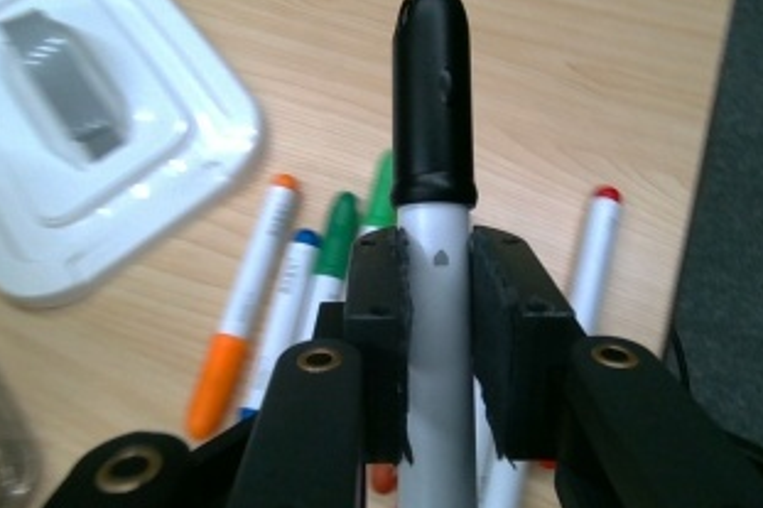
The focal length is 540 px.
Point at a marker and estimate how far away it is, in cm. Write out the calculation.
Position in the image: (224, 359)
Edge pixels: (197, 438), (288, 177)
Span in pixels = √((288 − 197)² + (438 − 177)²) = 276 px
True span ≈ 13.3 cm
Distance = focal length × true span / span in pixels = 540 × 13.3 / 276 = 26.0 cm
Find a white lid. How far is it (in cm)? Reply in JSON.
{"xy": [57, 212], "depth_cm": 28.8}
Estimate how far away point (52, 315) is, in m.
0.28
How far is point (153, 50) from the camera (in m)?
0.33
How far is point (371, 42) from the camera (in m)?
0.33
